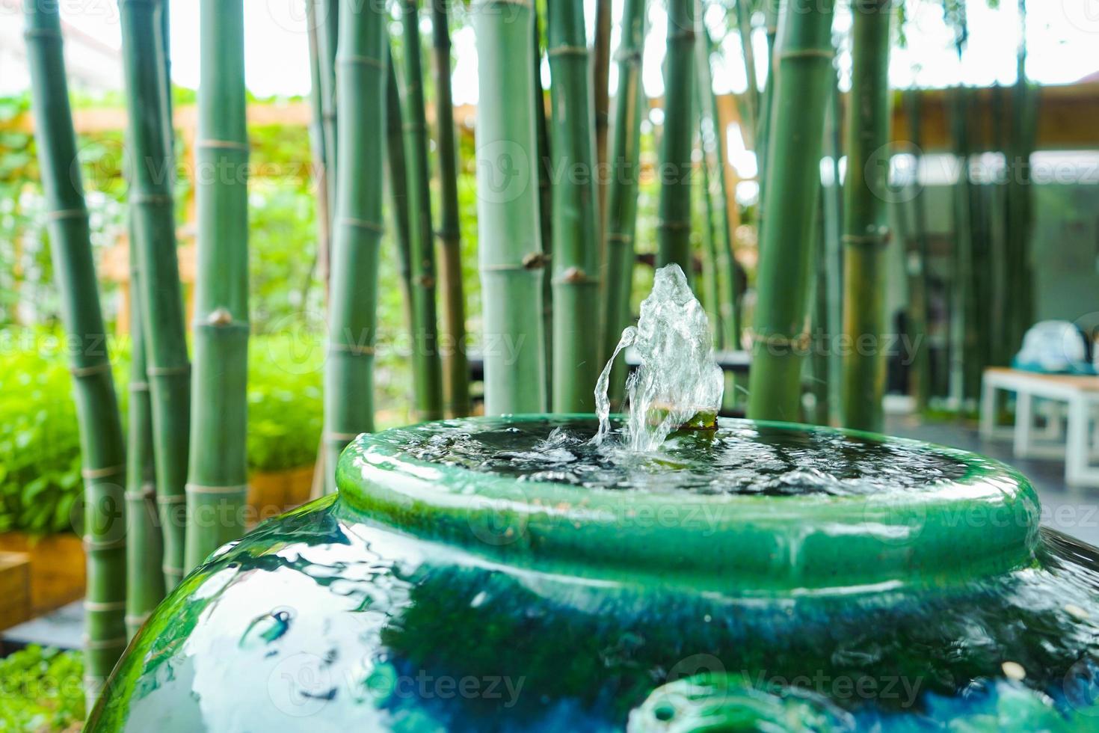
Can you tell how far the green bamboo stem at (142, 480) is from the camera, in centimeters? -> 140.2cm
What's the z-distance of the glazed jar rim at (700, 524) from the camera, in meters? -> 0.623m
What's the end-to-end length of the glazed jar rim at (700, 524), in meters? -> 0.380m
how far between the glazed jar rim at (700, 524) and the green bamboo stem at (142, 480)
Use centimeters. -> 96.9cm
